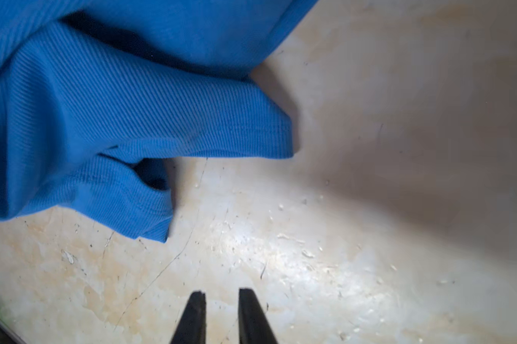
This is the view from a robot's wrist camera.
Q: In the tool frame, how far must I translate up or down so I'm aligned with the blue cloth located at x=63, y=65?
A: Shift 2.9 in up.
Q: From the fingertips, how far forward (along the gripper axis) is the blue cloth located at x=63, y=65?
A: 2.0 in or so.
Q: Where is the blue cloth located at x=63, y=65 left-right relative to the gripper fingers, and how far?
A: Close to 2.5 in left.
